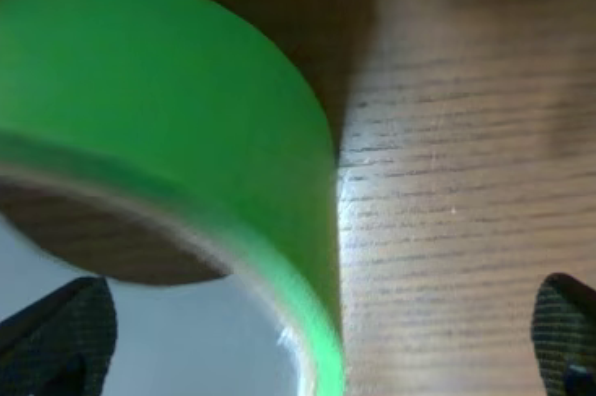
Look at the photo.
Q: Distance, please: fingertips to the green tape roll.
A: The green tape roll lies roughly 5.8 cm from the fingertips.
